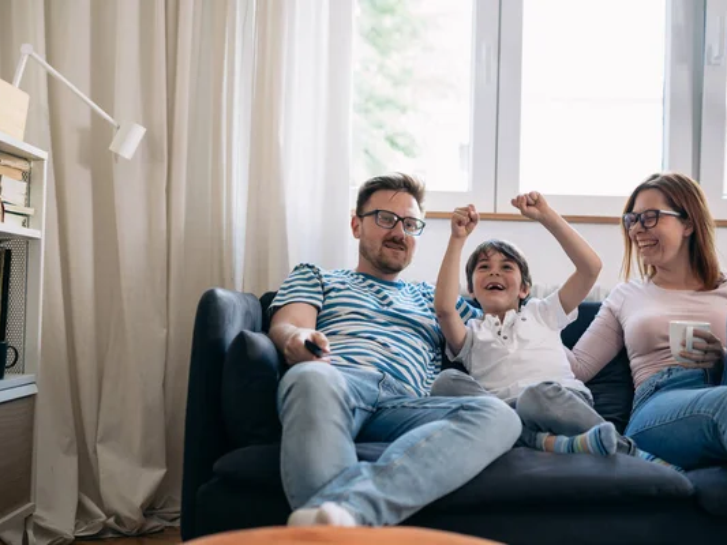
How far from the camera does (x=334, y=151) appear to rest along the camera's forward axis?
2639 mm

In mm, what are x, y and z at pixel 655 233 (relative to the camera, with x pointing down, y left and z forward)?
(-103, -773, 2123)

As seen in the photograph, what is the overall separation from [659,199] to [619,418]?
1.97 ft

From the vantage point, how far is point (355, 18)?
2764mm

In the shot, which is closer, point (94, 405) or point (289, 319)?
point (289, 319)

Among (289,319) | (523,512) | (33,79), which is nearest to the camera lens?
(523,512)

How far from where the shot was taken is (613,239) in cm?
276

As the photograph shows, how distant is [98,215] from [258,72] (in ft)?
2.28

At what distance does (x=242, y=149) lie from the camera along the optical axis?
8.67 ft

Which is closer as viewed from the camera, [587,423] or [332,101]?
[587,423]

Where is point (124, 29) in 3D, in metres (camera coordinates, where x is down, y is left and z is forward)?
(-0.77, 0.76, 2.55)

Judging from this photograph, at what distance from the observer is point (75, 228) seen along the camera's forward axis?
2.52m

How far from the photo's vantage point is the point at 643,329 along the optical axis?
6.85 ft

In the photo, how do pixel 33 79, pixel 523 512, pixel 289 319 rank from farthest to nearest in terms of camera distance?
pixel 33 79
pixel 289 319
pixel 523 512

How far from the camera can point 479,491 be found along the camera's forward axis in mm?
1545

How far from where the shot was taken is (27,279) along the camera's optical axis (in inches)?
86.1

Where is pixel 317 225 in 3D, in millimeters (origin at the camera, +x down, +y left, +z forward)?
(-155, 153, 2651)

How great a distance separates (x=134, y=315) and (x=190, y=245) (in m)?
0.28

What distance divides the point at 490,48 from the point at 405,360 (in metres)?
1.34

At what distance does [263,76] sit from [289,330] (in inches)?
39.9

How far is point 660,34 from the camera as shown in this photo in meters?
2.87

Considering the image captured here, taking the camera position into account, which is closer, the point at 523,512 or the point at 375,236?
the point at 523,512

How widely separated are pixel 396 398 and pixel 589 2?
1776 millimetres
